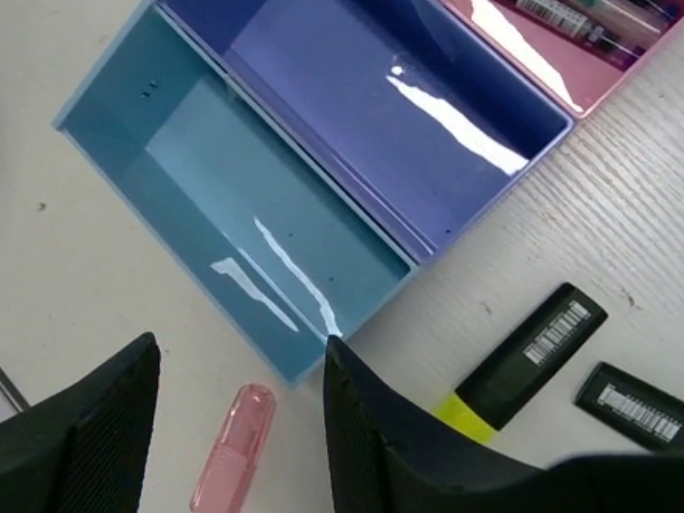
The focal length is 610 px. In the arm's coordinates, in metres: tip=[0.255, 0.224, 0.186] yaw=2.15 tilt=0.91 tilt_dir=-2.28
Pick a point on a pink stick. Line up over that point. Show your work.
Pink stick: at (231, 454)
Where the gripper would land: (366, 304)
Error right in the image ≈ -0.072 m
Error up in the image ≈ -0.085 m
Image right, in the arm's axes = (cos(yaw), sin(yaw)) = (cos(2.15), sin(2.15)) = (-0.547, 0.837)
Image up, in the arm's axes = (-sin(yaw), cos(yaw)) = (-0.837, -0.547)
Move = error right * image right + error up * image up = -0.072 * (-0.547, 0.837) + (-0.085) * (-0.837, -0.547) = (0.111, -0.014) m
Goal = tip + move = (0.255, 0.224) + (0.111, -0.014) = (0.366, 0.210) m
Length of the move = sqrt(0.111^2 + (-0.014)^2) = 0.112 m
Lined up before the move (within 0.02 m)? 0.112 >= 0.02, so no
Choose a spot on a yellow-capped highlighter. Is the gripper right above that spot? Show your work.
Yellow-capped highlighter: at (521, 355)
Where the gripper would land: (366, 304)
Error right in the image ≈ 0.074 m
Error up in the image ≈ -0.021 m
Image right, in the arm's axes = (cos(yaw), sin(yaw)) = (cos(2.15), sin(2.15)) = (-0.547, 0.837)
Image up, in the arm's axes = (-sin(yaw), cos(yaw)) = (-0.837, -0.547)
Move = error right * image right + error up * image up = 0.074 * (-0.547, 0.837) + (-0.021) * (-0.837, -0.547) = (-0.023, 0.073) m
Goal = tip + move = (0.255, 0.224) + (-0.023, 0.073) = (0.232, 0.297) m
Length of the move = sqrt((-0.023)^2 + 0.073^2) = 0.077 m
Lined up (within 0.02 m)? 0.077 >= 0.02, so no
